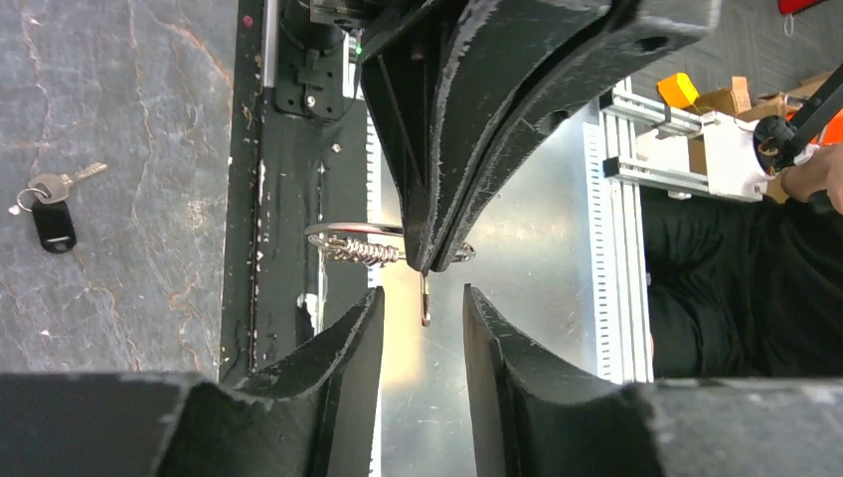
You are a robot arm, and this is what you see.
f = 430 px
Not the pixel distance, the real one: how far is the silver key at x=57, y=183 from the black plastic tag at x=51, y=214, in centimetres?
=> It comes to 2.6 centimetres.
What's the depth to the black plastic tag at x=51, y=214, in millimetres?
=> About 337 millimetres from the camera.
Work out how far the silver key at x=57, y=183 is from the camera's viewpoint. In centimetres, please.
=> Looks like 34.2 centimetres.
